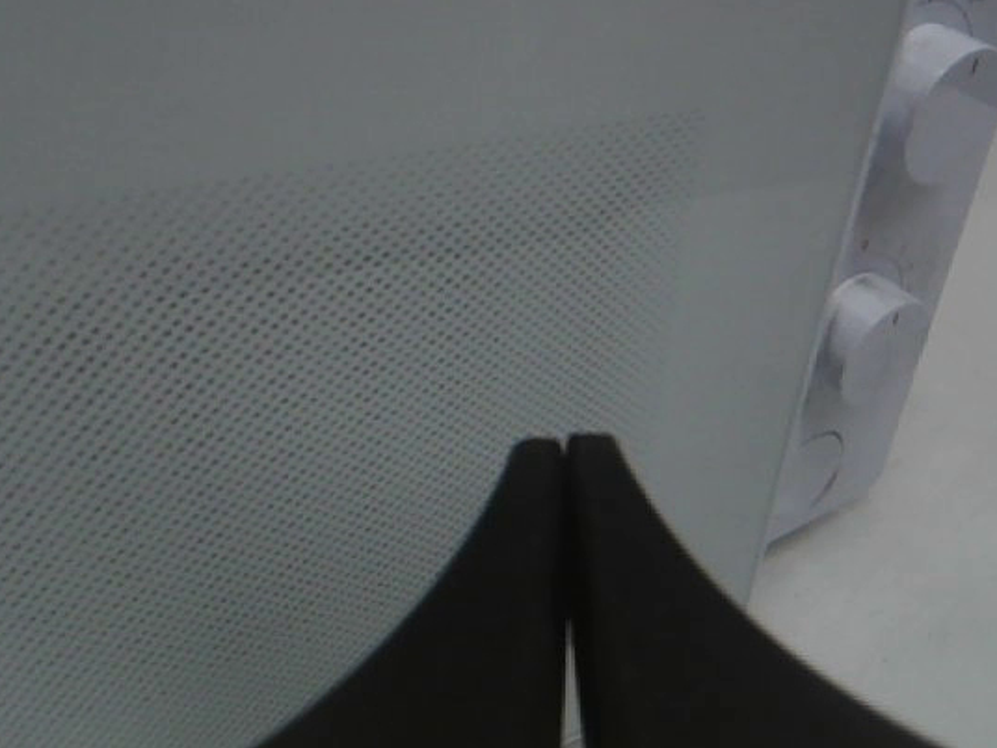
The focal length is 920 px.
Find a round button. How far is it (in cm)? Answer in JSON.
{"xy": [878, 319], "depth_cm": 25.8}
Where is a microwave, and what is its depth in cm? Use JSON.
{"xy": [382, 179], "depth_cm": 14.0}
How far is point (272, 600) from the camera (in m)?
0.165
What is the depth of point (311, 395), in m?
0.150
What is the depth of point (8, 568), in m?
0.138
